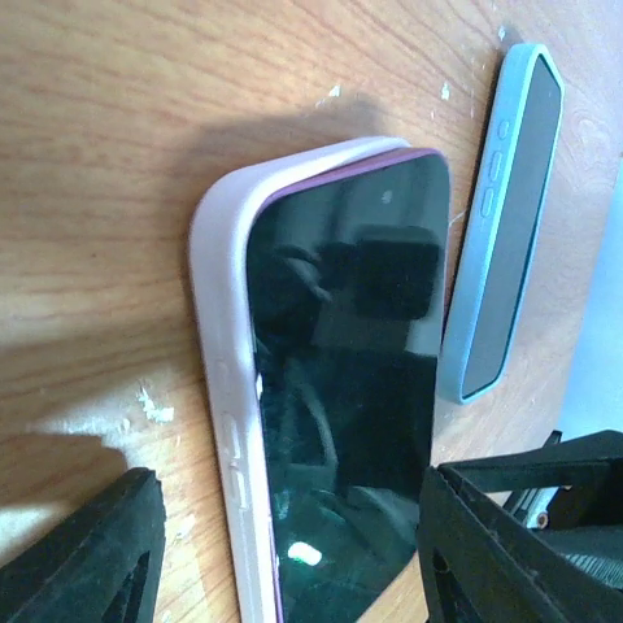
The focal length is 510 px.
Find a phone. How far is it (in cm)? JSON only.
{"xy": [526, 117], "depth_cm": 19.9}
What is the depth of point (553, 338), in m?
0.47
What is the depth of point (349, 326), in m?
0.11
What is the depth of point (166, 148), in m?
0.09
